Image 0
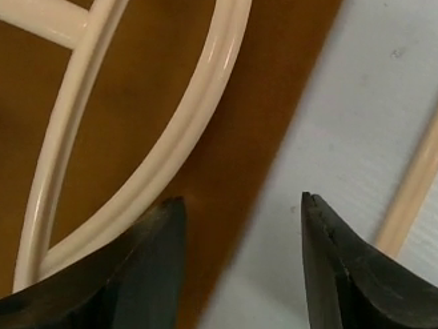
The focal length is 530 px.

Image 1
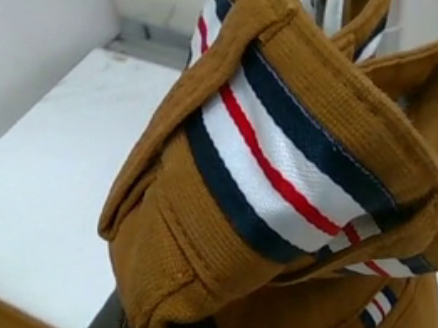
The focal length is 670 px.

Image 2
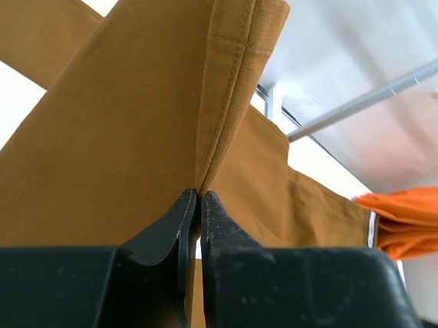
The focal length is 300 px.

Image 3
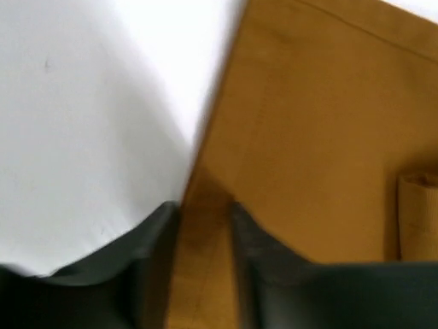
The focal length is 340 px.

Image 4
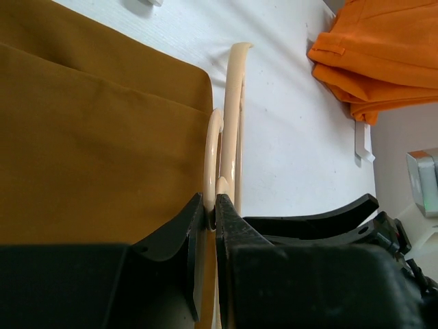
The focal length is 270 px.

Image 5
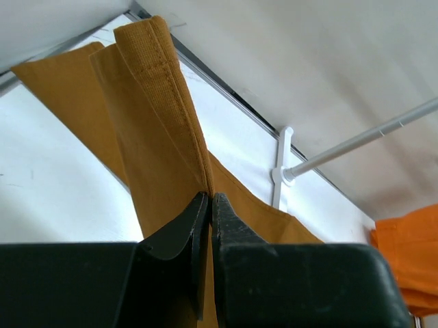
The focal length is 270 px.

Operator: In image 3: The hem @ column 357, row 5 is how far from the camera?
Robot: 0.140 metres
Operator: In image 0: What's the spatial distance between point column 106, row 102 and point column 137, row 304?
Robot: 0.115 metres
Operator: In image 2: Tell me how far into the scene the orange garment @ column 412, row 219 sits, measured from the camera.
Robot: 0.737 metres
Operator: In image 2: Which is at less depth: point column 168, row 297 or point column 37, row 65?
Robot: point column 168, row 297
